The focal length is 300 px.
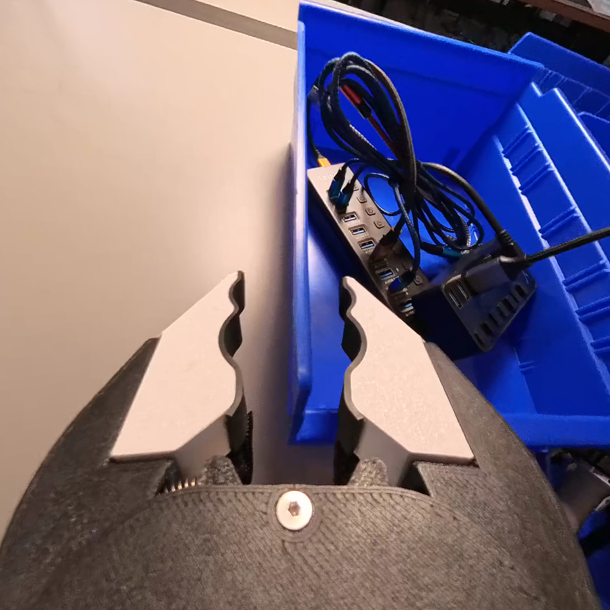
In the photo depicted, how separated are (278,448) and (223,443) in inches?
4.75

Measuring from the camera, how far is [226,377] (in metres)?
0.080

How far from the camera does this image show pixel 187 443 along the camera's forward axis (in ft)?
0.207

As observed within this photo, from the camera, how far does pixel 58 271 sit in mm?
193

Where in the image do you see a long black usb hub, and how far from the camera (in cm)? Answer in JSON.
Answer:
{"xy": [367, 233], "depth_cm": 23.4}

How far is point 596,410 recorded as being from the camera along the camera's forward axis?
0.191 meters

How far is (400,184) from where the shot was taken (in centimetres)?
19.1

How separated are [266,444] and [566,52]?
639 millimetres

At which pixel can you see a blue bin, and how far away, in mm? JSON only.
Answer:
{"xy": [575, 334], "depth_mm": 207}

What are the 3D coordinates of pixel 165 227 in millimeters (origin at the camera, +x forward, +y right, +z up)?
(227, -109, 60)

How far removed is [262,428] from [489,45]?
243.7 centimetres

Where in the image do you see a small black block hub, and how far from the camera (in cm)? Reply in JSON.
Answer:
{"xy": [479, 303], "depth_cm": 19.5}

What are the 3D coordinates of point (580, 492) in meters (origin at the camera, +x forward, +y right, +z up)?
(0.273, 0.240, -0.165)

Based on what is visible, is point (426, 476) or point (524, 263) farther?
point (524, 263)

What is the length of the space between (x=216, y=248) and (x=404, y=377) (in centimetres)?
18.7

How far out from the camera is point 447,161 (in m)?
0.326

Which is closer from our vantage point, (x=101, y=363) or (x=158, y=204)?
(x=101, y=363)

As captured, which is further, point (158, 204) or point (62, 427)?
point (158, 204)

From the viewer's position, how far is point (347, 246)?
22.9 centimetres

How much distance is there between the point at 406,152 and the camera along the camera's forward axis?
0.175 meters
